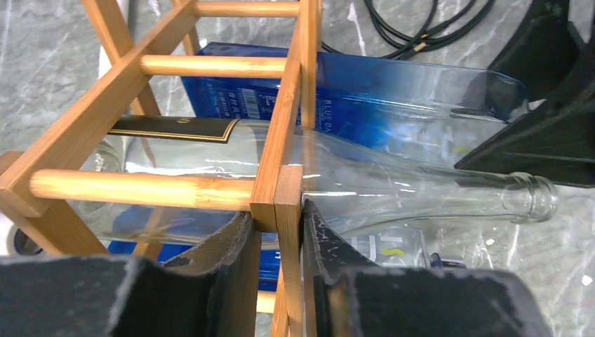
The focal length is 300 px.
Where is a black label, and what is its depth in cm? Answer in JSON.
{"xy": [195, 129], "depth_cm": 17.4}
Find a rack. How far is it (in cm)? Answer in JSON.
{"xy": [42, 180], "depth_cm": 12.8}
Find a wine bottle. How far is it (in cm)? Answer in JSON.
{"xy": [372, 189], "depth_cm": 18.4}
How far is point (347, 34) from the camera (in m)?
0.343
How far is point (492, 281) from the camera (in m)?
0.034
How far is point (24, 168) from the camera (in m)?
0.127
